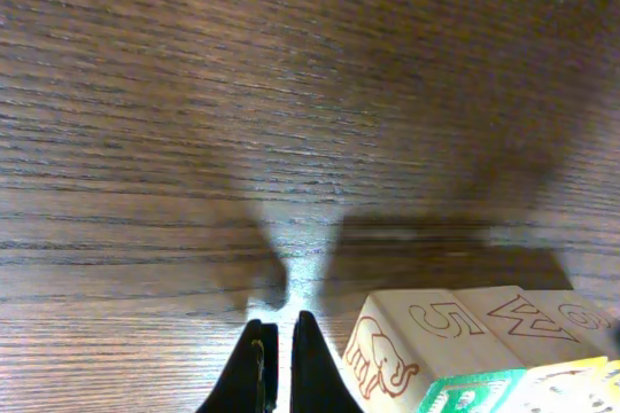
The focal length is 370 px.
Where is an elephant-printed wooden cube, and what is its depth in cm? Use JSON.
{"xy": [426, 360], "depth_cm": 8.9}
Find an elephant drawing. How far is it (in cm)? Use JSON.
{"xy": [382, 372], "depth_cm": 9.8}
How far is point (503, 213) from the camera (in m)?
0.109
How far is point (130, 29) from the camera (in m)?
0.063
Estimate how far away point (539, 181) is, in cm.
10.7
